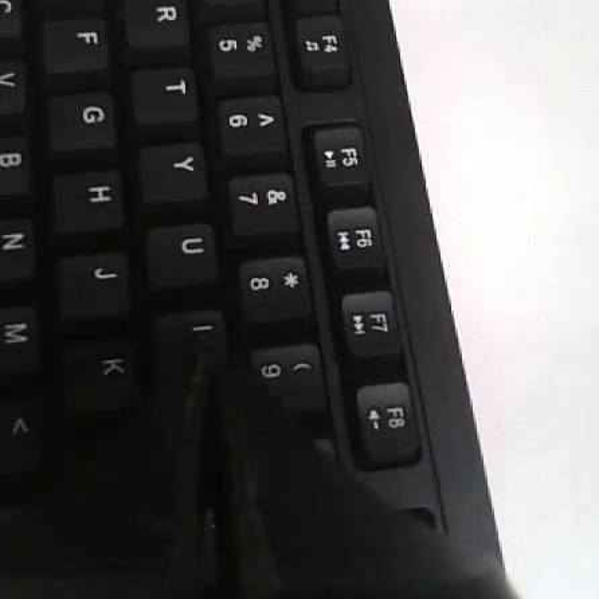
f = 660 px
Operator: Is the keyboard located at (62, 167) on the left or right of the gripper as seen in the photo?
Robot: left
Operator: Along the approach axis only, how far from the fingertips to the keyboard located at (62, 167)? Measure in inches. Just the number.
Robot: 1.7
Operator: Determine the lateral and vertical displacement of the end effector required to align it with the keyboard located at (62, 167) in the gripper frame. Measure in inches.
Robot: 1.3 to the left, 1.6 up
